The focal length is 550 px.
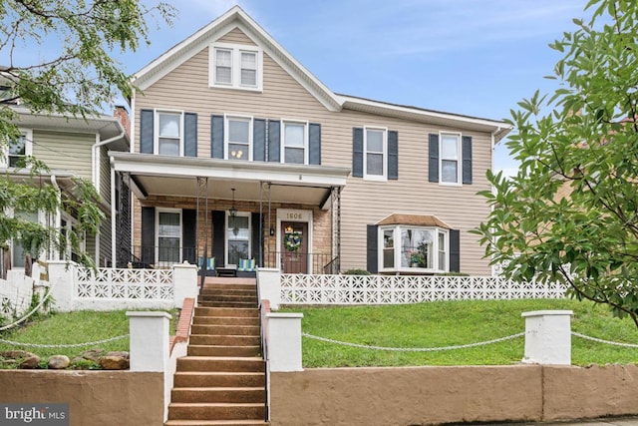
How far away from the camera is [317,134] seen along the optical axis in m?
18.1

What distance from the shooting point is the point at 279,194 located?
17.0 meters

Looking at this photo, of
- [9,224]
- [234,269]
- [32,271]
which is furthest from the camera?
[234,269]

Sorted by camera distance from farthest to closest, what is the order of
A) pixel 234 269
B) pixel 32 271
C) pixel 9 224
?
pixel 234 269 → pixel 32 271 → pixel 9 224

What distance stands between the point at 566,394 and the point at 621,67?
217 inches

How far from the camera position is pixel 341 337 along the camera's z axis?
10.3 metres

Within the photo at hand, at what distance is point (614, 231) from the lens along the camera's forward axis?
4332 millimetres

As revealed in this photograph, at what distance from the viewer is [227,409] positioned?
7379 millimetres

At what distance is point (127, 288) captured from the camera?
1282 cm

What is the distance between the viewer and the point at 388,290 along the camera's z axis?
14.9m

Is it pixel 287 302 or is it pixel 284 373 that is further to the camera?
pixel 287 302

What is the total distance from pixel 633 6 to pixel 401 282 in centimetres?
1137

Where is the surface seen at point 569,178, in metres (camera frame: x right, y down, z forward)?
(2.07, -0.29, 4.54)

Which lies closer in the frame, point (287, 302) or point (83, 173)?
point (287, 302)

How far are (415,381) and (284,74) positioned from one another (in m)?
13.0

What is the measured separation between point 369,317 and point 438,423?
17.2 ft

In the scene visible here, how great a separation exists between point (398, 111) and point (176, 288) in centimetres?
990

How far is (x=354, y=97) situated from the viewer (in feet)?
60.4

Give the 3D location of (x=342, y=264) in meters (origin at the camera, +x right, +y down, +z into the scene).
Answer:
(0.76, 1.69, 17.95)

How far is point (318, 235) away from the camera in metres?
18.2

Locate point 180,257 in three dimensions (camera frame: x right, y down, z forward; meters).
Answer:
(-4.22, 1.37, 16.83)

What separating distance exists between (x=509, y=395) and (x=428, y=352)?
5.02 feet
